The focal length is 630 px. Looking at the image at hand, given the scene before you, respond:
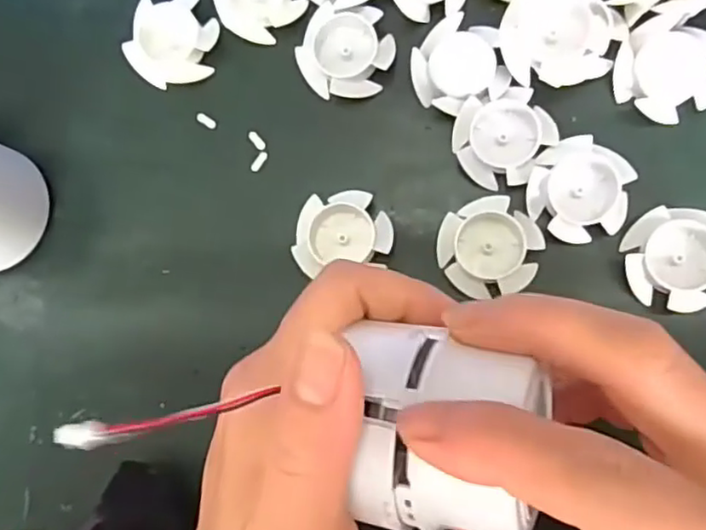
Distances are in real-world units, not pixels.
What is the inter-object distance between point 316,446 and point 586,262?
0.544 ft

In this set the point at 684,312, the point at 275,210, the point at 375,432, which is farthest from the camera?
the point at 275,210

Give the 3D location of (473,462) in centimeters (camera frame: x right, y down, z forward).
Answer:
(2.6, 4.2, 13.6)

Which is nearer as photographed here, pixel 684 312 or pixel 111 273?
pixel 684 312

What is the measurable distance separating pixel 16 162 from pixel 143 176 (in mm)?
54

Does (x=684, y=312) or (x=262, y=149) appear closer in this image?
(x=684, y=312)

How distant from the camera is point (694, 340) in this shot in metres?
0.244

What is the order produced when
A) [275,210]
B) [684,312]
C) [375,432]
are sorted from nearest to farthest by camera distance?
[375,432] < [684,312] < [275,210]

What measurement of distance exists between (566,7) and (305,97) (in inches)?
4.51

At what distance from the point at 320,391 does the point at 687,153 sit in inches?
7.90

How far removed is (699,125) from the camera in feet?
0.838

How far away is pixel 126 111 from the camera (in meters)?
0.292

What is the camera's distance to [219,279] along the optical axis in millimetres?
281

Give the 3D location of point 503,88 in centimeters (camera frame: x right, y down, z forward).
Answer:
(6.3, -7.4, 26.2)

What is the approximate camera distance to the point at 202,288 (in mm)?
282

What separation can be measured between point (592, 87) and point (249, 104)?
0.149 m

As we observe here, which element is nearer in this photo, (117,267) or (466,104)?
(466,104)

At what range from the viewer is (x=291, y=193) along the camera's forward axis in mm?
282

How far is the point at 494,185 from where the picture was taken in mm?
264

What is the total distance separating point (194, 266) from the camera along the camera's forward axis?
28.3 centimetres

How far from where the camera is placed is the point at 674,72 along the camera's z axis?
250 mm

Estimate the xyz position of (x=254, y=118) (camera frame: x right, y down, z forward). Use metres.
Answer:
(-0.044, -0.066, 0.284)

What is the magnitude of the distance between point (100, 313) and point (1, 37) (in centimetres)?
14.2
